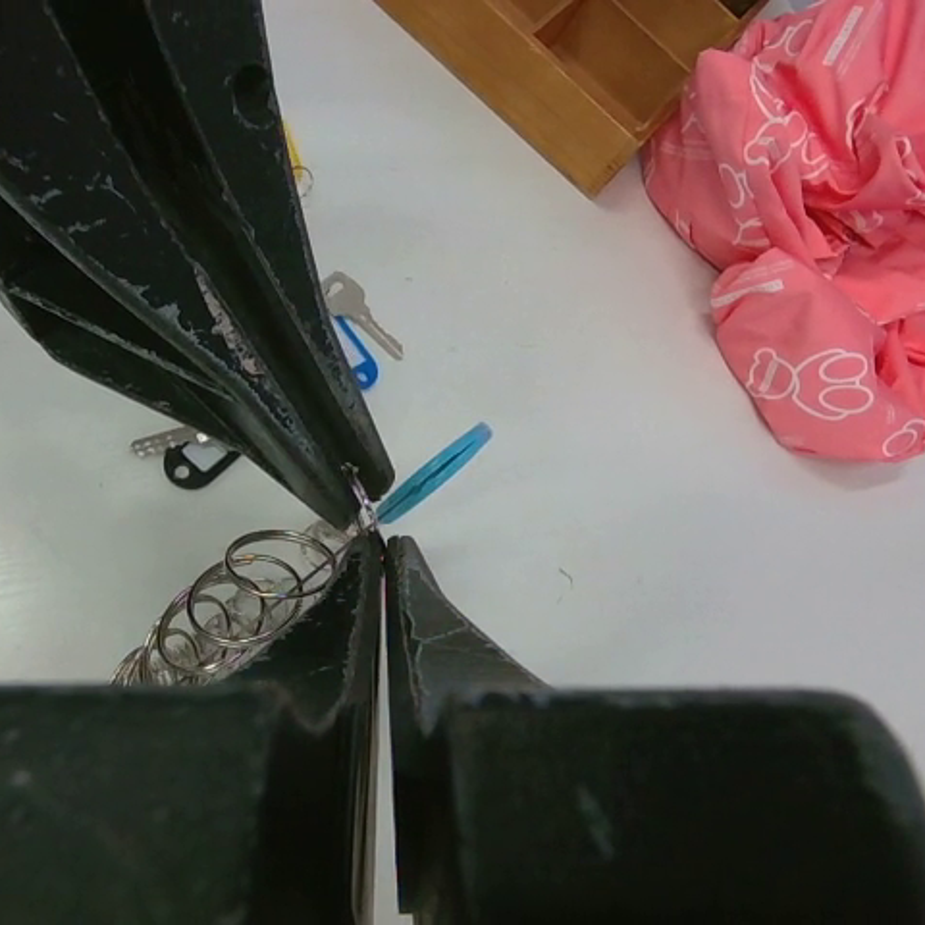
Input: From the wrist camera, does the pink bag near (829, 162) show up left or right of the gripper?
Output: Right
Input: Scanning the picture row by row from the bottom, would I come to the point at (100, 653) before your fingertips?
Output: Yes
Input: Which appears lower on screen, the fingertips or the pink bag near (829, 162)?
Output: The fingertips
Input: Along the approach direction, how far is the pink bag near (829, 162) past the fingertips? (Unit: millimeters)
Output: 331 mm
